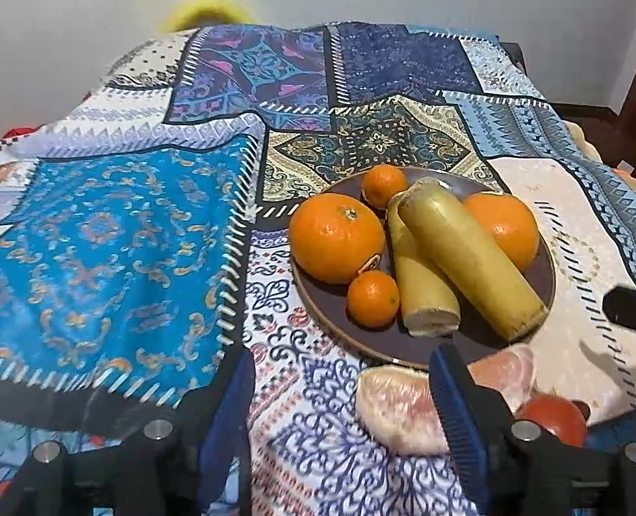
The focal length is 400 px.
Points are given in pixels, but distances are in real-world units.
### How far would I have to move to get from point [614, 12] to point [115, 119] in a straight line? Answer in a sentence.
It's about 83.0 inches.

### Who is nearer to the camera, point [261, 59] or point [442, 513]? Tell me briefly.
Point [442, 513], it seems.

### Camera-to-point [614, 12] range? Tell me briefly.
About 48.9 inches from the camera.

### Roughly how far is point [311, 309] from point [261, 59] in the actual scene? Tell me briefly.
Somewhere around 15.3 inches.

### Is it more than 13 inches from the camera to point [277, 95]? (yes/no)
Yes.

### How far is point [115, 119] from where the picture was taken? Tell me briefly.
Looks like 15.4 inches.

